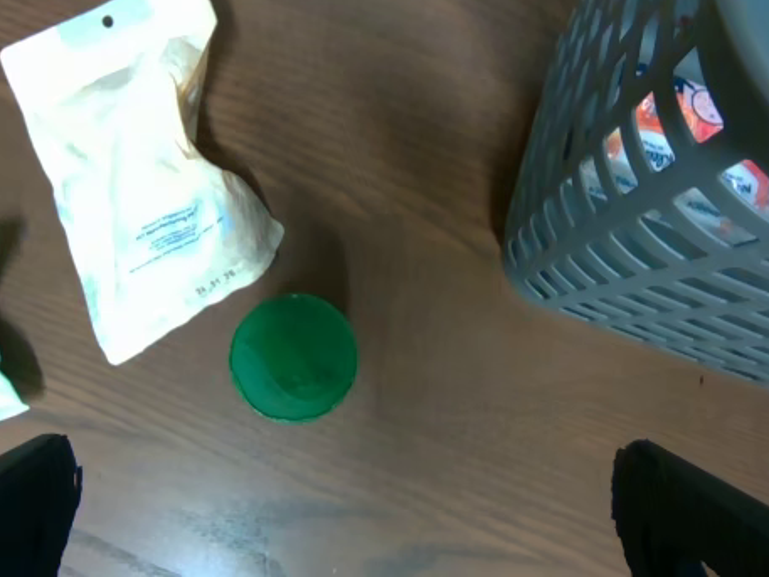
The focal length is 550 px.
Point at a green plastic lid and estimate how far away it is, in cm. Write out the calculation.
Position in the image: (293, 344)
Edges: (293, 295), (293, 421)
Span in the image = 421 - 295 = 126 px
Physical span: about 6.3 cm
Distance = focal length * physical span / span in the image = 550 * 6.3 / 126 = 27.5 cm
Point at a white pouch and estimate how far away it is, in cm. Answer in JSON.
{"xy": [172, 231], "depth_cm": 32.9}
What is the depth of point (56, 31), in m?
0.373
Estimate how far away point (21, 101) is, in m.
0.372
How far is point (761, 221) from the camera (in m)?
0.154
